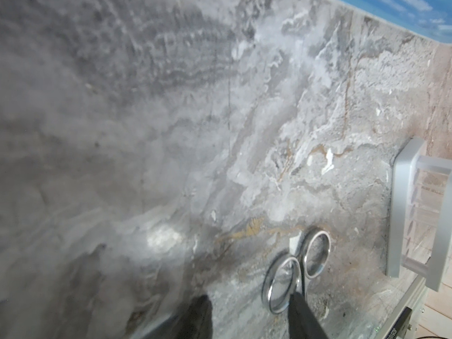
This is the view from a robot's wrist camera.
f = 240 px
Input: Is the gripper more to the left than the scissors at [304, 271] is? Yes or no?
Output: yes
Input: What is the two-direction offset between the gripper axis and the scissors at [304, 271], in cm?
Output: Shift 3.5 cm to the right and 2.8 cm down.
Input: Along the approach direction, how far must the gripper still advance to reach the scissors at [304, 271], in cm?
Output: About 4.2 cm, forward only.
